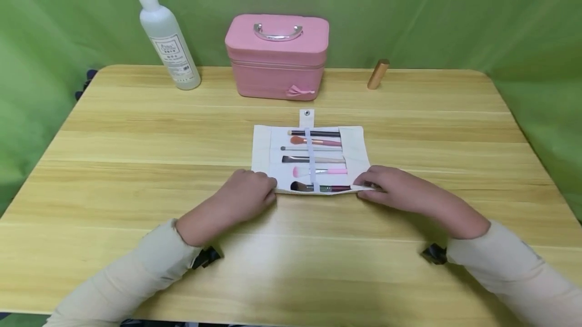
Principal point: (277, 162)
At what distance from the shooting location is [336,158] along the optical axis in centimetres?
42.9

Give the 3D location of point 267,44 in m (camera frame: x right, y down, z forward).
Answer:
(-0.019, -0.247, 0.414)

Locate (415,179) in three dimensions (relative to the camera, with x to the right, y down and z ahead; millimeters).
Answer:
(194, 27, 308)

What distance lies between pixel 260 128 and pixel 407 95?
35.9 cm

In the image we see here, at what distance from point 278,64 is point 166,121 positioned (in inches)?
10.94

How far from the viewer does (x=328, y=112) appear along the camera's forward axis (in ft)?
1.625

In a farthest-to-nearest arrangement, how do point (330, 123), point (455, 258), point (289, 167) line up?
point (330, 123) > point (289, 167) > point (455, 258)

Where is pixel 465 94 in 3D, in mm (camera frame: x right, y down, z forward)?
(447, -178, 522)

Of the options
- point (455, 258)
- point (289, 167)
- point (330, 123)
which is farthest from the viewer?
point (330, 123)

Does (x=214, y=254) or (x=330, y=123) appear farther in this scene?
(x=330, y=123)

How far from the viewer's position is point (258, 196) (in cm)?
31.4

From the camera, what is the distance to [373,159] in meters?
0.439

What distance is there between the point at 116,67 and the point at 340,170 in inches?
24.83

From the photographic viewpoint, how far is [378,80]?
50.1 centimetres

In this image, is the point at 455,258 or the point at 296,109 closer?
the point at 455,258

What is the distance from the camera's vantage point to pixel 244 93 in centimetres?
52.0

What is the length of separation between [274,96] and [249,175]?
26.4 cm

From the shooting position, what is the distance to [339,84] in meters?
0.540

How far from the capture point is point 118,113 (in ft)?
1.654

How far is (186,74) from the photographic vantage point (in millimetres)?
501

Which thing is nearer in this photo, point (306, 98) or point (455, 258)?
point (455, 258)

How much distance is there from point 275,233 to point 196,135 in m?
0.277

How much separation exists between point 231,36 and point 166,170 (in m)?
0.314
